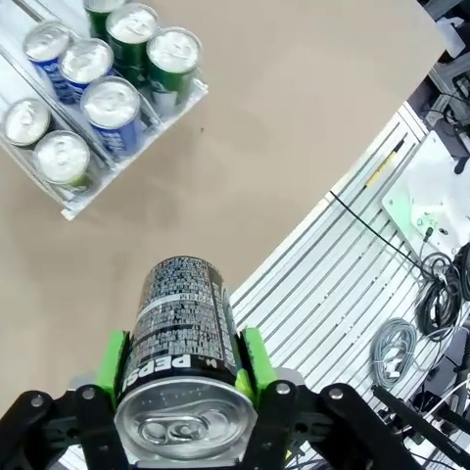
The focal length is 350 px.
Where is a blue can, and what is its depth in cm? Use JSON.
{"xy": [112, 102], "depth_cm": 30.3}
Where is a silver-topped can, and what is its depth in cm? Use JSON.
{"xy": [175, 51], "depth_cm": 30.9}
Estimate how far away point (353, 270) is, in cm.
62.8
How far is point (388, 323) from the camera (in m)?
0.633
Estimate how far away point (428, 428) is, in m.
0.405
